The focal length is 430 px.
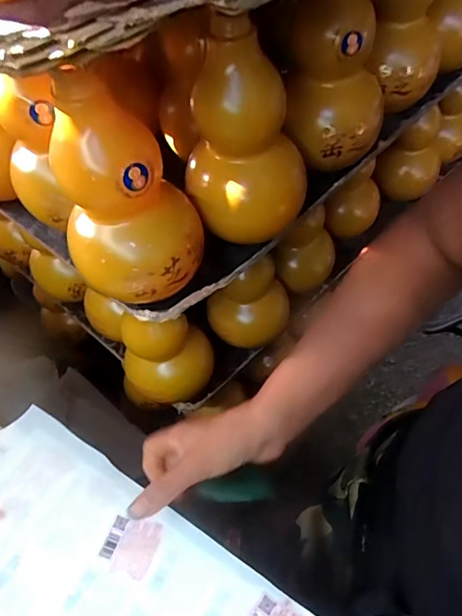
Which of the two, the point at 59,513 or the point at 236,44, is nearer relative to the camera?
the point at 236,44

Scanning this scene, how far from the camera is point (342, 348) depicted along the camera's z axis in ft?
1.077

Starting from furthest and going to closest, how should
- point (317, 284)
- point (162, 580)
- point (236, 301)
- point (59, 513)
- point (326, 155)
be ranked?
point (317, 284) → point (236, 301) → point (326, 155) → point (59, 513) → point (162, 580)

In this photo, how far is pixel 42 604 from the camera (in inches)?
12.27

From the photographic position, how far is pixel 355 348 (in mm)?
327

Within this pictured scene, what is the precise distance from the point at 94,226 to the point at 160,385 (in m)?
0.201

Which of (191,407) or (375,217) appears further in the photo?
(375,217)

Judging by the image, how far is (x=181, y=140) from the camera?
454 mm

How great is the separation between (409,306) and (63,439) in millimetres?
325

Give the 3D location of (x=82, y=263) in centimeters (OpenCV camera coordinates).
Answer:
(-11.0, -2.8, 35.3)

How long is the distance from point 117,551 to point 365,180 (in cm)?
54.6

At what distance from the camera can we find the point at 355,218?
65.0 centimetres

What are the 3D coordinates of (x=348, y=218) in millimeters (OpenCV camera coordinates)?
(174, -121, 648)

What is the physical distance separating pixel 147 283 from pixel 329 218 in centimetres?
37.6

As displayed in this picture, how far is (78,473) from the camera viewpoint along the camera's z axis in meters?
0.375

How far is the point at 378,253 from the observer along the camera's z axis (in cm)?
34.3

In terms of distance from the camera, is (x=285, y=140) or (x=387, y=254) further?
(x=285, y=140)

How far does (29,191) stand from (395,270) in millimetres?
314

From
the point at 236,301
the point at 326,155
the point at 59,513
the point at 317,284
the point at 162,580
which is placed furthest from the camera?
the point at 317,284

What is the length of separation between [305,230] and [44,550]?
43.6 centimetres

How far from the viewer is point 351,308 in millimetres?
325

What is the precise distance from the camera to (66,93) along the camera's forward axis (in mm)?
279

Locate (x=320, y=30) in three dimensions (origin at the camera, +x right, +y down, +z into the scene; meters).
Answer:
(0.075, -0.213, 0.389)
